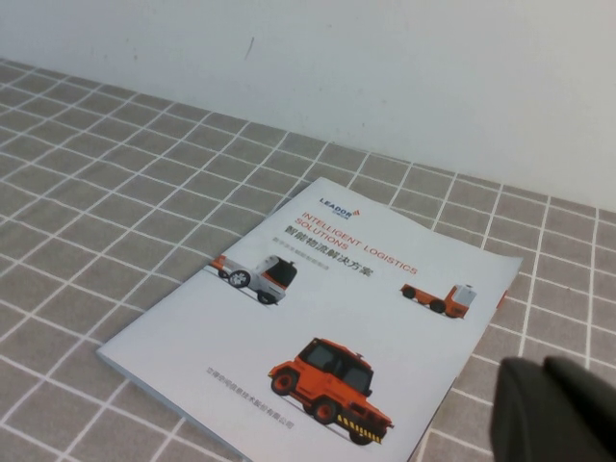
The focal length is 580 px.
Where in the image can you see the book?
[319, 319]

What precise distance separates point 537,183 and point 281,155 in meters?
0.28

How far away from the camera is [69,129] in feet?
2.17

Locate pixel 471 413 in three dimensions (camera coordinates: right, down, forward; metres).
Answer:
(0.114, 0.117, 0.406)

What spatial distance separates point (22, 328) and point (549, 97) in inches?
20.02

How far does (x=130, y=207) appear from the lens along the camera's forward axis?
0.56m

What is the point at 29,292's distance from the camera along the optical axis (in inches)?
17.99

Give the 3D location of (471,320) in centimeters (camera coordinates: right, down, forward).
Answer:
(13.4, 6.3, 47.6)

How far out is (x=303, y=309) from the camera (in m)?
0.47

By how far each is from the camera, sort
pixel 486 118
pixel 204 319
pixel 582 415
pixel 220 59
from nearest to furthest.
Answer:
pixel 582 415
pixel 204 319
pixel 486 118
pixel 220 59

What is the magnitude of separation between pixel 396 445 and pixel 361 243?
211mm

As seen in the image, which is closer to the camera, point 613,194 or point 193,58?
point 613,194

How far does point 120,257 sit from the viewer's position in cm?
49.9

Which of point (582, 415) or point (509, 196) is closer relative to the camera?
point (582, 415)

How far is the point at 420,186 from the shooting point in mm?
635

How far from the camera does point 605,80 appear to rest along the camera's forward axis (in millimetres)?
544

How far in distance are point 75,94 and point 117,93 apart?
50mm

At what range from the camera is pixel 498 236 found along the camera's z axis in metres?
0.57
